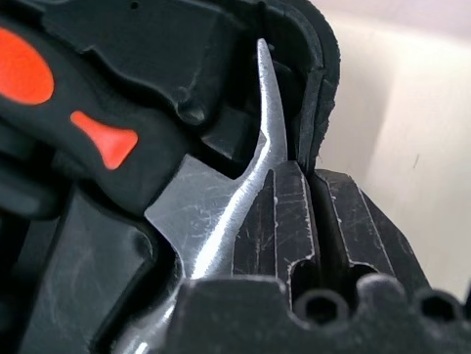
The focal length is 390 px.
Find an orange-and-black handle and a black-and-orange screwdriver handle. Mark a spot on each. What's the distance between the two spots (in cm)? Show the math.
Orange-and-black handle: at (2, 185), depth ≈ 11.9 cm
Black-and-orange screwdriver handle: at (39, 85), depth ≈ 11.7 cm
Difference across the image ≈ 3.3 cm
Depth difference = 11.9 - 11.7 = 0.2 cm
Distance = √(difference across the image² + depth difference²) = √(3.3² + 0.2²) = 3.3 cm
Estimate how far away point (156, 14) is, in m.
0.125
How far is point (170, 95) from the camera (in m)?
0.115
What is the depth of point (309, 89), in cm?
11.2
